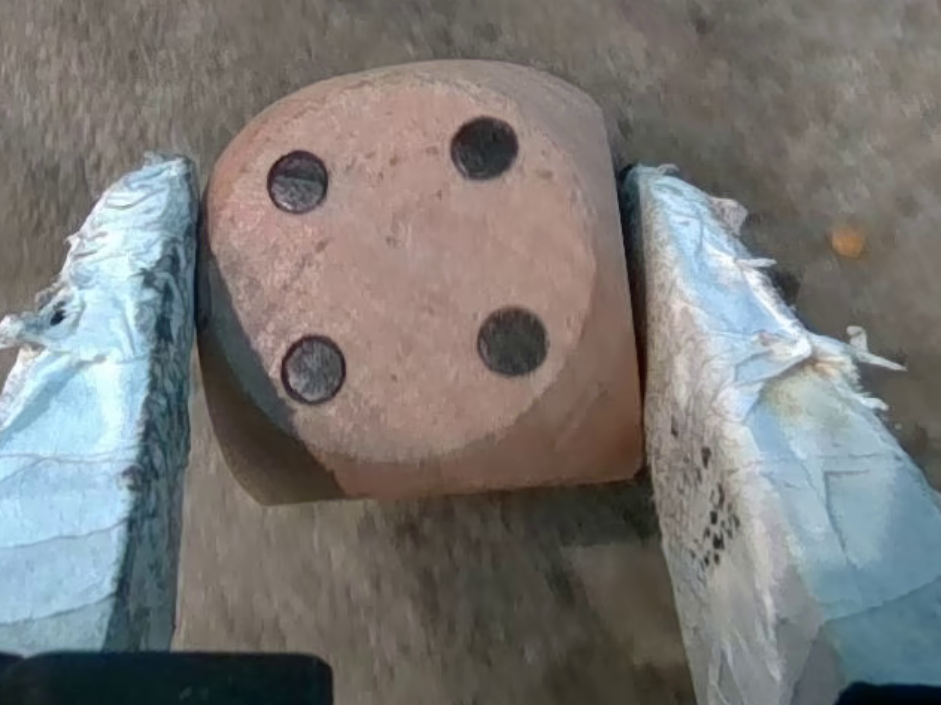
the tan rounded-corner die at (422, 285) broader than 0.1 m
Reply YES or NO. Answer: NO
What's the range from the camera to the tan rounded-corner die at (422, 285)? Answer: 0.115 m from the camera.
